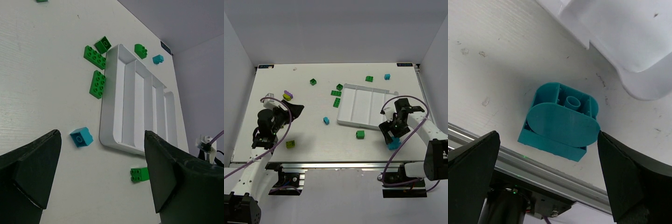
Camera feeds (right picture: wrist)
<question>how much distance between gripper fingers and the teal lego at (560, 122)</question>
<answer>Approx. 14 millimetres</answer>
